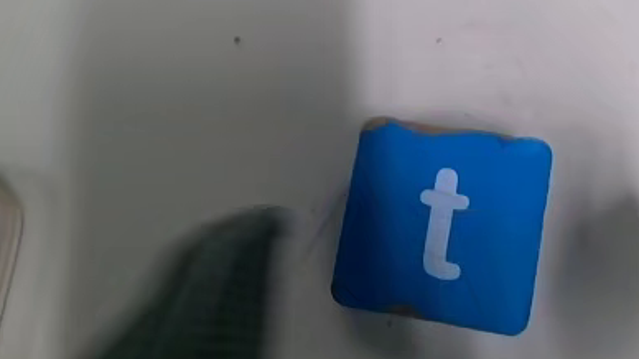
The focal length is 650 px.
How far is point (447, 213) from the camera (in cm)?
10.2
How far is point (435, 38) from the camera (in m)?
0.123
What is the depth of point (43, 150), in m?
0.116
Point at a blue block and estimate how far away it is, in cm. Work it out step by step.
Pixel: (442, 224)
Edges: (346, 211), (540, 239)
Apparent span = √((540 - 346)² + (239 - 211)²) = 196 px
Physical span ≈ 3.1 cm
Depth = focal length · physical span / apparent span = 650 · 3.1 / 196 = 10.3 cm
